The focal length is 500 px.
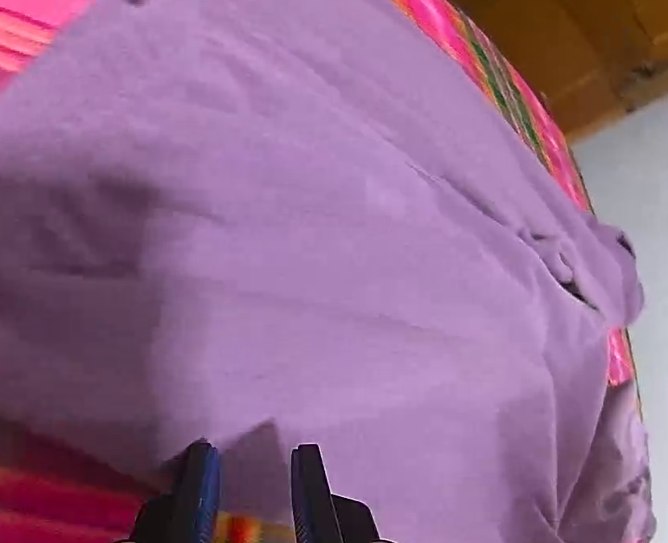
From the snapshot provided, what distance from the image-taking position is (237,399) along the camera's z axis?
5.21 inches

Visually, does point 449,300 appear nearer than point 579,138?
Yes

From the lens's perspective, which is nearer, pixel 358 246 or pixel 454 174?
pixel 358 246

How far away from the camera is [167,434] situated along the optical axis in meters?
0.116

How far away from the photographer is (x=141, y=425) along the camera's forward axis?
11.2cm

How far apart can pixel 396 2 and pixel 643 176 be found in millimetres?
1153

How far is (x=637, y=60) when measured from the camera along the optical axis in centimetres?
102.0

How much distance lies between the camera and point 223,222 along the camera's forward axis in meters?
0.147

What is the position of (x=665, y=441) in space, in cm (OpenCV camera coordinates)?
(82.0, 36.9, 95.5)

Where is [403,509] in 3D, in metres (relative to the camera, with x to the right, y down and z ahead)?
(0.027, 0.083, 0.160)

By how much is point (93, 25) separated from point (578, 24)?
58.77 inches

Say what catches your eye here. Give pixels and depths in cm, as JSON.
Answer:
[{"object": "soft lilac-purple knit garment", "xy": [264, 196], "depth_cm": 16.2}]

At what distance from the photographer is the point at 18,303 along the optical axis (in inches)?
3.97

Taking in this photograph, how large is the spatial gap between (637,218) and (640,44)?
1.550 ft

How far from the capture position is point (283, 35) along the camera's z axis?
0.213m

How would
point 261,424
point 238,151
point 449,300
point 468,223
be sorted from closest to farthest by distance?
point 261,424 → point 238,151 → point 449,300 → point 468,223

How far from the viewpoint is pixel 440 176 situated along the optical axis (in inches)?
10.20

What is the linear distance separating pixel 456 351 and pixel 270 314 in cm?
9.5
